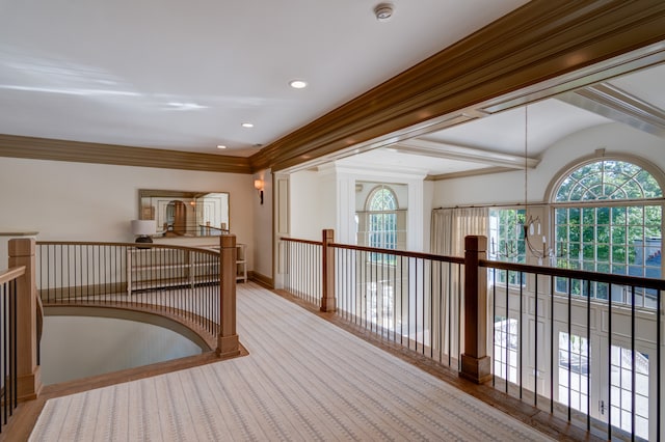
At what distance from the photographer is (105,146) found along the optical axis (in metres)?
5.41

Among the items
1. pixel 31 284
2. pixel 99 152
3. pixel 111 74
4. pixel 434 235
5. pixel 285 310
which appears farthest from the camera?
pixel 434 235

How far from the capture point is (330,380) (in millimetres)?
2645

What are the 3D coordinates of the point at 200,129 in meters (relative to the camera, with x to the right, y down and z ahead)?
(-1.81, -1.26, 4.55)

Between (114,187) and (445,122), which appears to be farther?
(114,187)

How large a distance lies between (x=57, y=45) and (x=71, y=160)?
142 inches

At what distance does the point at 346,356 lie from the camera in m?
3.07

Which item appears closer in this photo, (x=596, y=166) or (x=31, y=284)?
(x=31, y=284)

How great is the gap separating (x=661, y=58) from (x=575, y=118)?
3705mm

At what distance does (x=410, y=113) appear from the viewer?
2.89 m

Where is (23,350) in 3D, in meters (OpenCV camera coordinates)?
(-2.15, 0.90, 2.31)

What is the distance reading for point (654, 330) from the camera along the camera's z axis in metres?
4.85

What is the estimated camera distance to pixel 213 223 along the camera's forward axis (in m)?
6.24

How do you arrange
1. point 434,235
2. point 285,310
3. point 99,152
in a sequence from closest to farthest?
point 285,310 → point 99,152 → point 434,235

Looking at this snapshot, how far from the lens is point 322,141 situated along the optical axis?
425 cm

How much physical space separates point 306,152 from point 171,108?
1734 mm

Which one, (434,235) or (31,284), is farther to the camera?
(434,235)

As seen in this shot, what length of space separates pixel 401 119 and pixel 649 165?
14.6 feet

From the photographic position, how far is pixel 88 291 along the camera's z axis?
5.36 m

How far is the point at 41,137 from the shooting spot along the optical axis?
498 cm

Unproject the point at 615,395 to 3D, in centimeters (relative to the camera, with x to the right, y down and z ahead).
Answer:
(456, 282, 536)

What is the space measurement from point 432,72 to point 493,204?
5.31m

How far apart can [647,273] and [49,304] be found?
8.75 m
